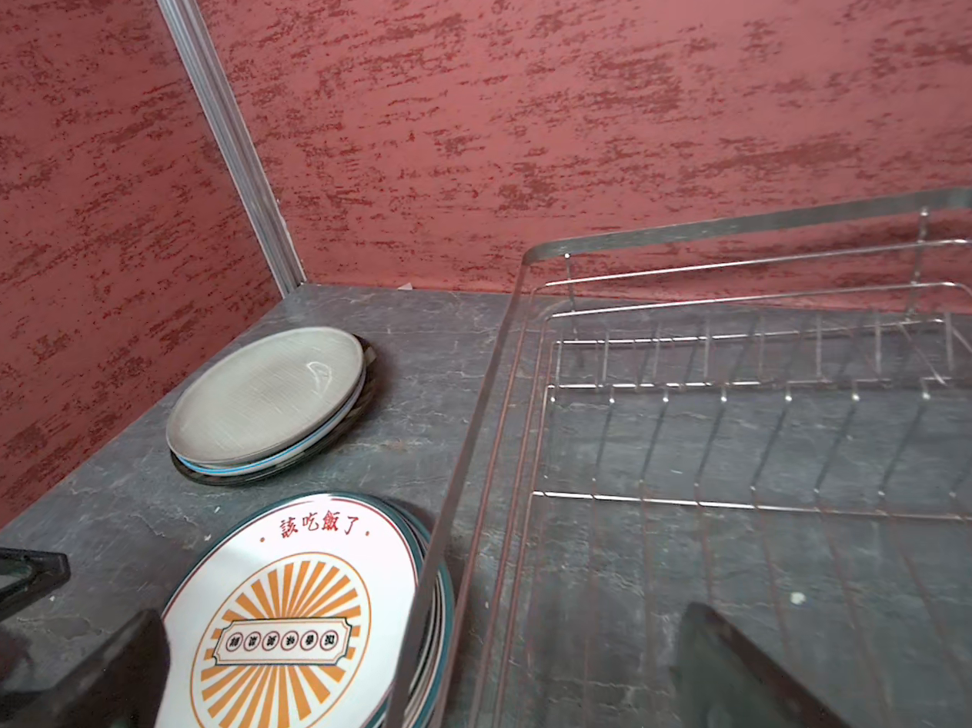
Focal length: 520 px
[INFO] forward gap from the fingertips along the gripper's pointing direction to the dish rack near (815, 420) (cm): 24.1
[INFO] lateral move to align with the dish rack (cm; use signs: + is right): +28.9
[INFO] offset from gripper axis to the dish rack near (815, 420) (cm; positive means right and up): +28.9, -12.3
